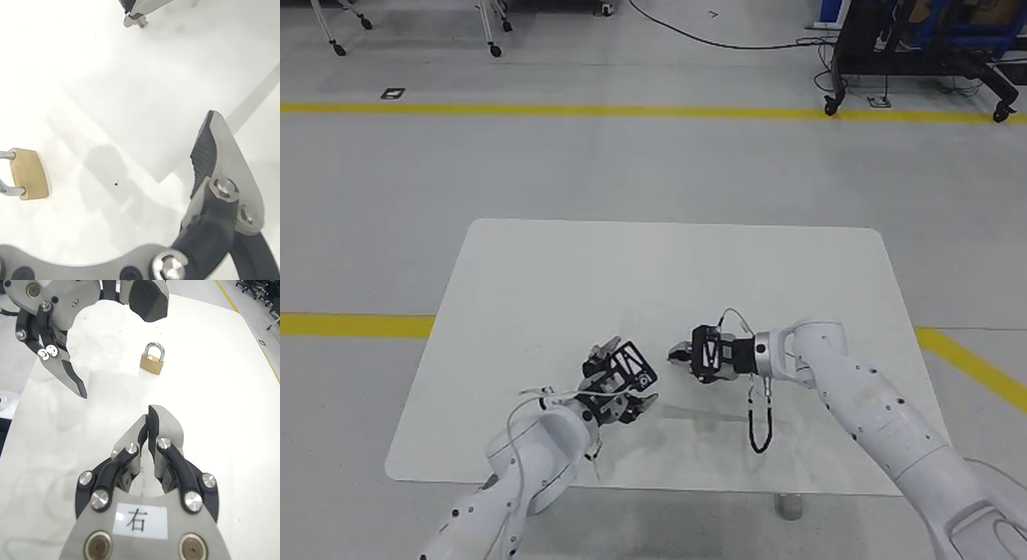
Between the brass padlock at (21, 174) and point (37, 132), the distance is 2.0 inches.
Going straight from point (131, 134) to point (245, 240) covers 5.5 inches.
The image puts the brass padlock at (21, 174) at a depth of 8.1 inches.
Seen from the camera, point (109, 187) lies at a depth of 8.6 inches.
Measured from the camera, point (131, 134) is 8.7 inches away.
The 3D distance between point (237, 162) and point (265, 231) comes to 4.4 inches.
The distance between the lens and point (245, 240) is 3.6 inches.
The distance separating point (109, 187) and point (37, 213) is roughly 2.9 inches.
